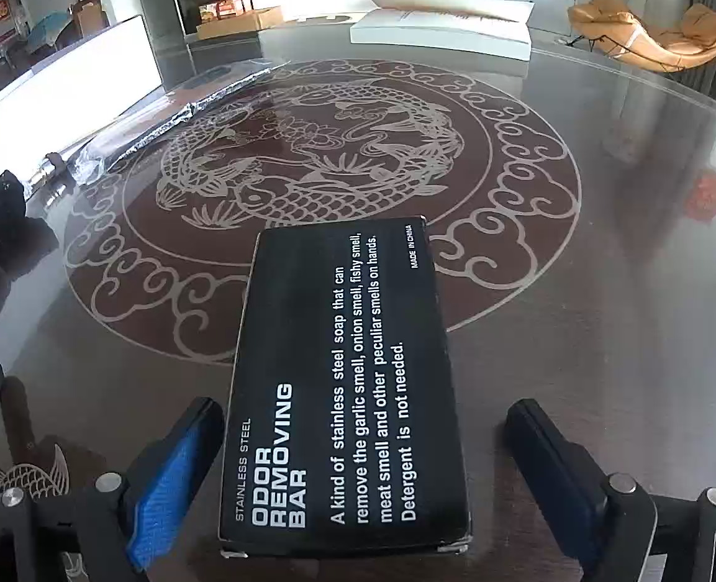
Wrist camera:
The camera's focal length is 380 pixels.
farther from camera: the point at (135, 238) or the white box at pixel (443, 27)? Answer in a sentence. The white box at pixel (443, 27) lies farther out.
Next, the distance between the dark round table at pixel (635, 306) and the white box at pixel (443, 27). Tell me briefly. Straight line: 14.4 in.
Which sits closer to the camera, the dark round table at pixel (635, 306) or the point at (364, 345), in this frame? Tell me briefly. The point at (364, 345), by the look of it.
Measure the straight-line distance from the point at (656, 133) to the point at (135, 238). Answer in a sentence. That's roughly 16.2 in.
From the camera, how far is the point at (530, 476)? Answer in a sentence. I'd estimate 3.5 in.
Can you tell how far the point at (225, 57) is from the camera? Tell me briefly. Approximately 16.4 in.
Estimate, in the real 3D scene, the distance from the point at (530, 476) to the point at (553, 484). Answer in a sentence. It comes to 0.6 in.
Relative to the point at (553, 484), how far back does the point at (656, 133) sit? Answer in a sentence. The point at (656, 133) sits 6.6 in further back.
